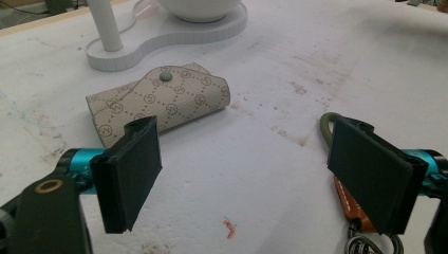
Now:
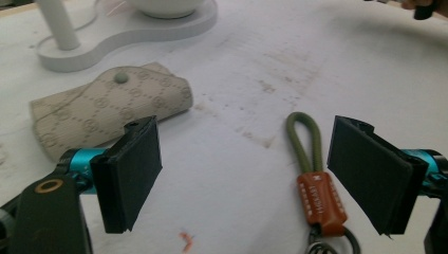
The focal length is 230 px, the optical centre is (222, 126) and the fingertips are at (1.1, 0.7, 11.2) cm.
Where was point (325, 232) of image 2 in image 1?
[365, 227]
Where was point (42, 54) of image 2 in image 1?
[91, 55]
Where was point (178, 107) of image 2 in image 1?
[216, 105]
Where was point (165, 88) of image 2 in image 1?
[206, 86]
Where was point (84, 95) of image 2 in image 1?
[134, 91]
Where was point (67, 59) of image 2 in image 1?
[112, 60]
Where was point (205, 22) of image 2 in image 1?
[236, 26]
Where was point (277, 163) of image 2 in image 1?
[313, 161]
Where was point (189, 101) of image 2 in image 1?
[227, 99]
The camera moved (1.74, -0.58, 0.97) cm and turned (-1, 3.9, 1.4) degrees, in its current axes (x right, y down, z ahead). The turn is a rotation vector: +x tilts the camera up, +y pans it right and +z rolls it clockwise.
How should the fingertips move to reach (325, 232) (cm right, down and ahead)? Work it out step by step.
In image 1: (365, 227)
Lens distortion: small
Corrected for the turn = (365, 227) rotated by (1, -3.9, -1.4) degrees = (345, 215)
Disparity in x = 345 − 325 = 20 px
Pixels from centre = 345 − 222 = 123 px
Depth = (focal length × move right − pixels from centre × move ahead) / disparity = (230 × 1.74 − 123 × 0.97) / 20 = (400.2 − 119.31) / 20 = 280.89 / 20 = 14.0 cm
Right of the camera = (x − centre x) × depth / focal length = (325 − 222) × 14.0 / 230 = 6.3 cm
Down from the camera = (y − centre y) × depth / focal length = (232 − 126) × 14.0 / 230 = 6.5 cm
Offset = (right, down, depth) − fingertips = (6.3, 6.5, 14.0) − (1.1, 0.7, 11.2) = (5.2, 5.8, 2.8) cm
If I closed now, would that point be between the fingertips? no
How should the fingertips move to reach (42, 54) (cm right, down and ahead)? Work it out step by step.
In image 1: (91, 55)
Lens distortion: small
Corrected for the turn = (91, 55) rotated by (1, -3.9, -1.4) degrees = (67, 51)
Disparity in x = 67 − 42 = 25 px
Pixels from centre = 67 − 222 = -155 px
Depth = (focal length × move right − pixels from centre × move ahead) / disparity = (230 × 1.74 − (-155) × 0.97) / 25 = (400.2 − (-150.35)) / 25 = 550.55 / 25 = 22.0 cm
Right of the camera ≈ -17.5 cm
Down from the camera ≈ -7.0 cm
Offset = (right, down, depth) − fingertips = (-17.5, -7.0, 22.0) − (1.1, 0.7, 11.2) = (-18.6, -7.7, 10.8) cm
If I closed now, would that point be between the fingertips? no
